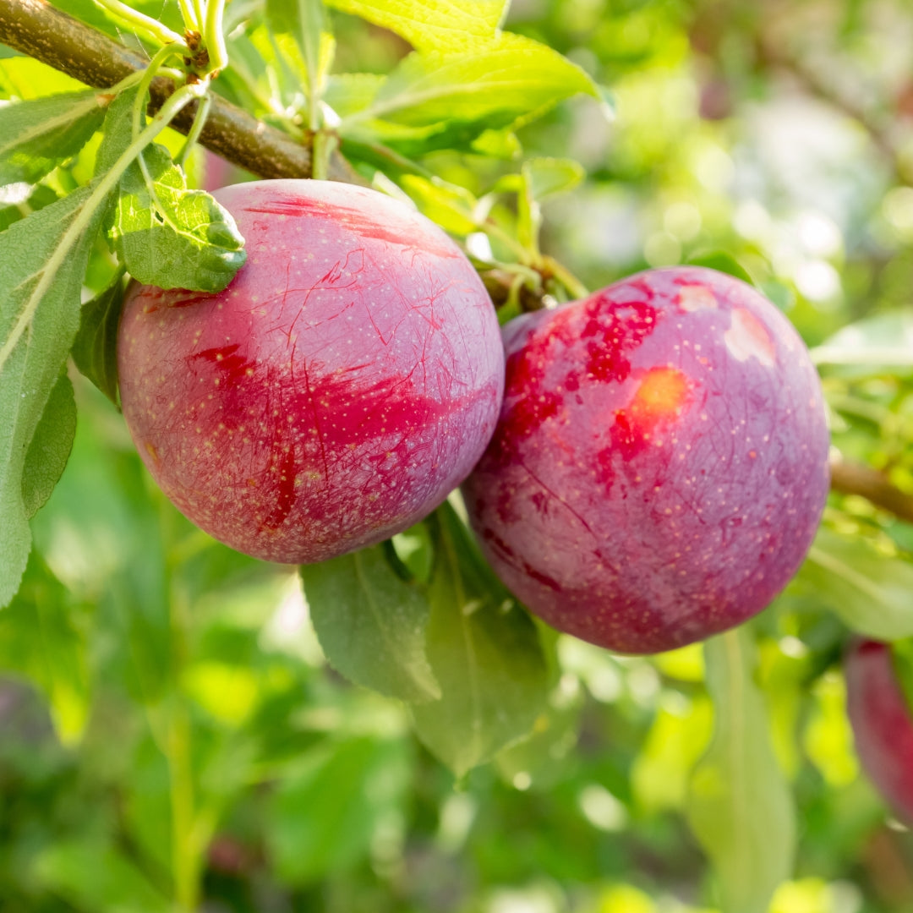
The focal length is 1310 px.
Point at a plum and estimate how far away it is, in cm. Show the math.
Position in the image: (653, 461)
Opposite edges: (579, 636), (729, 277)
Size in the image = √((729 − 579)² + (636 − 277)²) = 389 px
Actual size ≈ 5.2 cm
Depth = focal length × actual size ÷ size in the image = 1310 × 5.2 ÷ 389 = 17.5 cm
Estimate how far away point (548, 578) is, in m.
0.179
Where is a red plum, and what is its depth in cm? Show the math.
Position in the image: (315, 374)
Opposite edges: (170, 498), (460, 251)
Size in the image = √((460 − 170)² + (498 − 251)²) = 381 px
Actual size ≈ 4.5 cm
Depth = focal length × actual size ÷ size in the image = 1310 × 4.5 ÷ 381 = 15.5 cm
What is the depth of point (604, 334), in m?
0.175
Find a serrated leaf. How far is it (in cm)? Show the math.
Position in the image: (478, 657)
Opposite edges: (445, 503), (486, 757)
Size in the image = √((486 − 445)² + (757 − 503)²) = 257 px
Actual size ≈ 4.1 cm
Depth = focal length × actual size ÷ size in the image = 1310 × 4.1 ÷ 257 = 20.9 cm
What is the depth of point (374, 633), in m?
0.189
